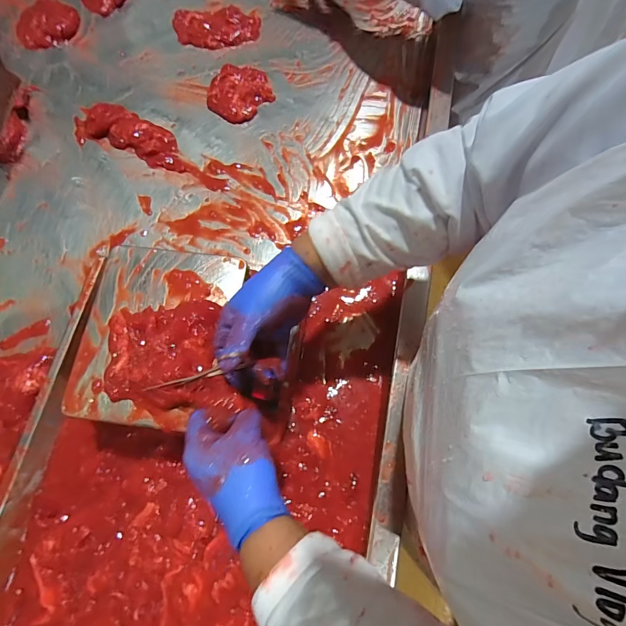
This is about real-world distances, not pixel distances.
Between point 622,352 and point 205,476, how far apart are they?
32.0 cm

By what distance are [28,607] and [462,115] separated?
1.24 m

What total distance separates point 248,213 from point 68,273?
0.32 m

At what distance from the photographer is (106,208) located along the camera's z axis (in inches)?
26.06

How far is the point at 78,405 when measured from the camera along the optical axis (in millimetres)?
438

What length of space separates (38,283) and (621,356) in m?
0.76

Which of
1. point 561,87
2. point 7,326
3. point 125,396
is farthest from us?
point 7,326

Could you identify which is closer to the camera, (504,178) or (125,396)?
(504,178)

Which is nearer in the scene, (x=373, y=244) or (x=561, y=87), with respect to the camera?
(x=561, y=87)

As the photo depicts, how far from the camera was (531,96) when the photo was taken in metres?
0.29

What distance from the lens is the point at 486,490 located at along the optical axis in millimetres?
204

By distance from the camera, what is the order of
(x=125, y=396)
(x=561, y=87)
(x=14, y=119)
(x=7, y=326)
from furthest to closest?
(x=14, y=119)
(x=7, y=326)
(x=125, y=396)
(x=561, y=87)

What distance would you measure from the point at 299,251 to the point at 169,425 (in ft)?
0.82

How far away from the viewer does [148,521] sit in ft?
1.62

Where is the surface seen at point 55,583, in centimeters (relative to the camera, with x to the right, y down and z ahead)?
(-33.3, 35.0, 47.6)

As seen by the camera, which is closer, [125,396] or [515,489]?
[515,489]

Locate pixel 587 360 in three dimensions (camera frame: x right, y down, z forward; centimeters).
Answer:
(12.7, 2.2, 17.1)

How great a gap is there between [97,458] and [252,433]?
0.30 meters

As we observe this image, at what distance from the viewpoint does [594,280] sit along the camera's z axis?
0.602 ft

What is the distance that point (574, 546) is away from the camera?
159mm

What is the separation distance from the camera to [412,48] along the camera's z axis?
0.74 m

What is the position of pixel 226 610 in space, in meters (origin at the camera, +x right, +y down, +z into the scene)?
(-0.108, 0.370, 0.459)

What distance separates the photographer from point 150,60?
2.476ft
